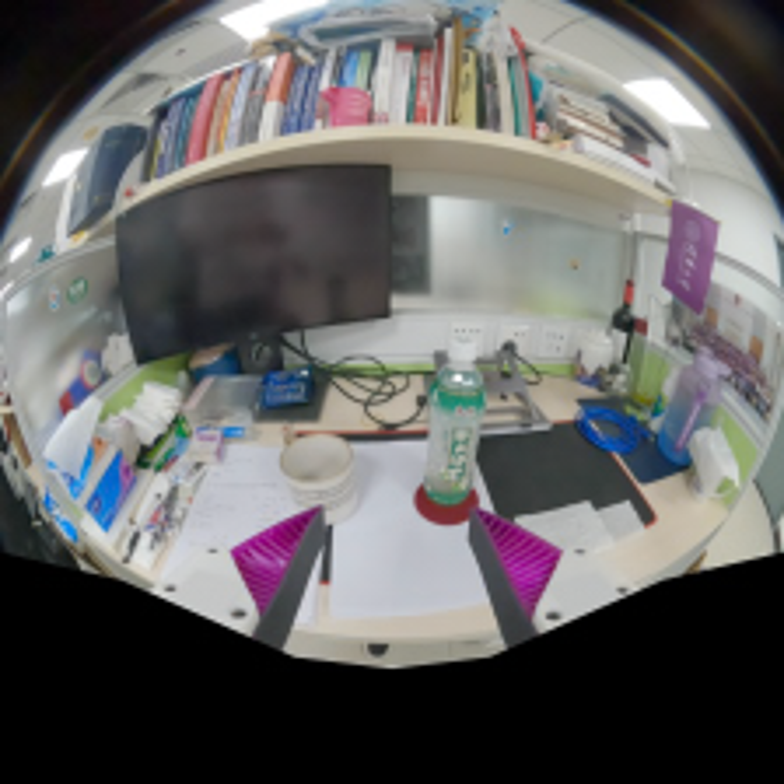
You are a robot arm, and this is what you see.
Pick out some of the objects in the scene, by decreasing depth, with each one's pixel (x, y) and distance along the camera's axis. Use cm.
1. blue coiled cable: [631, 432]; 47.4 cm
2. black computer monitor: [239, 260]; 46.1 cm
3. black mat: [523, 474]; 42.3 cm
4. white ceramic mug: [320, 470]; 39.7 cm
5. red round coaster: [442, 516]; 36.1 cm
6. white paper sheet: [575, 526]; 32.6 cm
7. white paper sheet: [386, 558]; 31.4 cm

